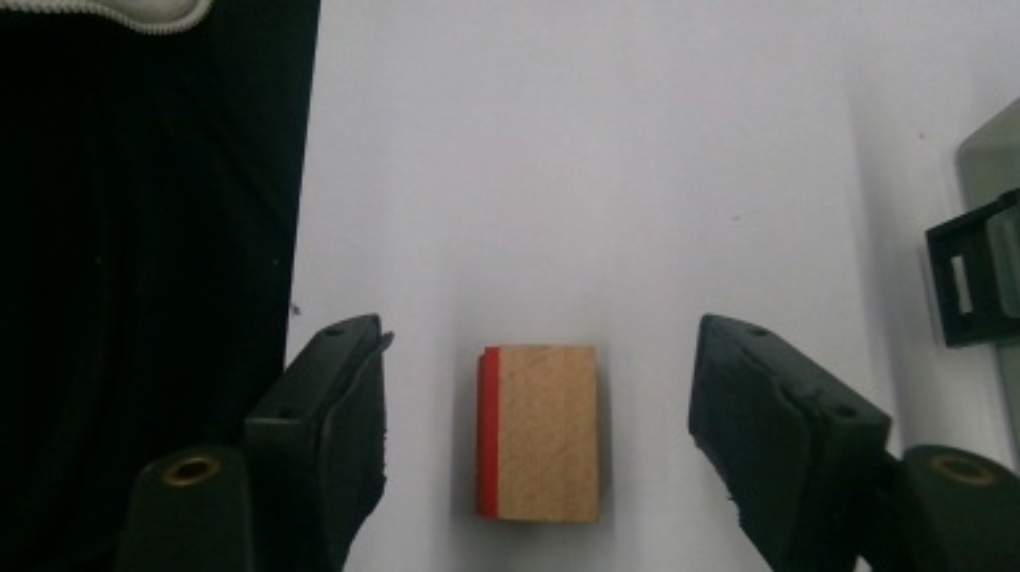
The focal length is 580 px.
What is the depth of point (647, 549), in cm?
12.6
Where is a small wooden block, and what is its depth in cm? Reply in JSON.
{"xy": [539, 432], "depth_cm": 11.8}
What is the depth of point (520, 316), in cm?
14.0
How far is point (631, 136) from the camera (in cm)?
14.7
